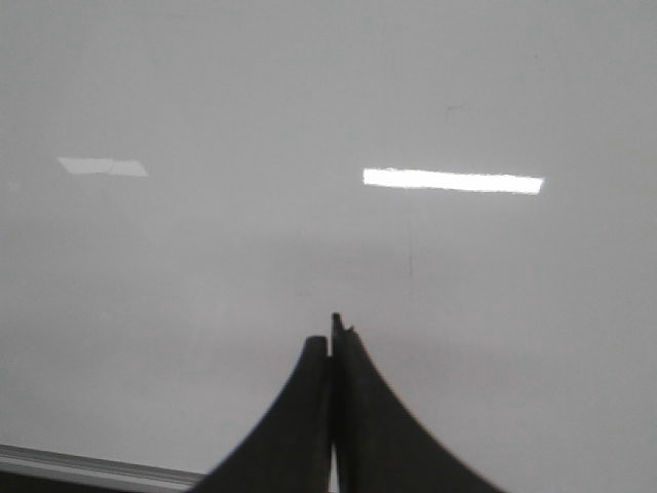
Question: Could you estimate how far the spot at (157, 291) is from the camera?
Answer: About 33.1cm from the camera.

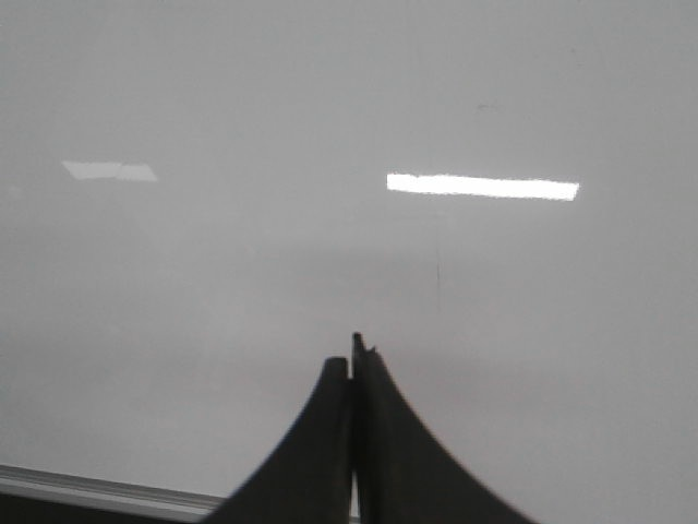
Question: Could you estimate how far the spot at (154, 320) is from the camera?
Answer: About 33.2cm from the camera.

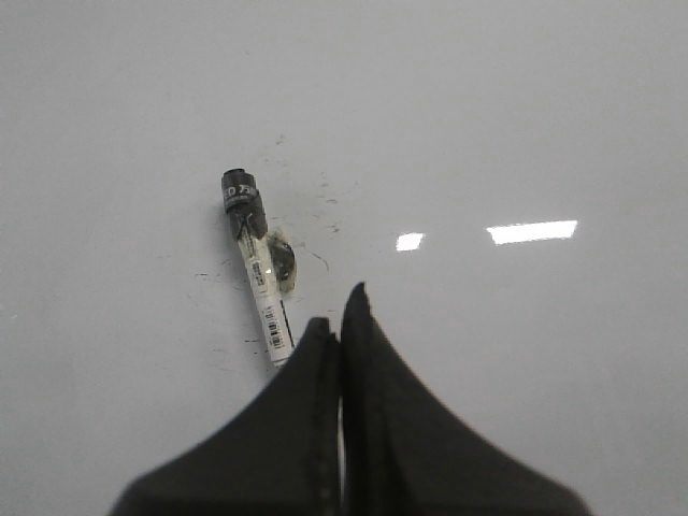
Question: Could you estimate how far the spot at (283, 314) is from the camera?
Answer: About 30.1cm from the camera.

